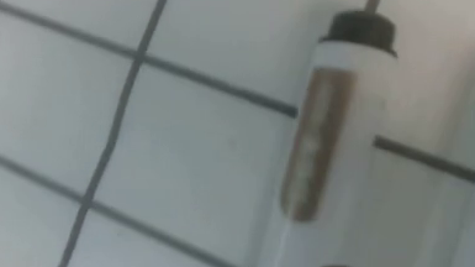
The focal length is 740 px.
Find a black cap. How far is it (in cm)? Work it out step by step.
Position in the image: (363, 27)
Edge pixels: (330, 23), (393, 36)
Apparent size = √((393 - 330)² + (36 - 23)²) = 64 px
Actual size ≈ 1.3 cm
Distance from the camera = focal length · actual size / apparent size = 740 · 1.3 / 64 = 15.0 cm
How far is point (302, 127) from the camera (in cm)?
15.6
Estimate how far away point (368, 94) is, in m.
0.152
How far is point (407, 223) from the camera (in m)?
0.159
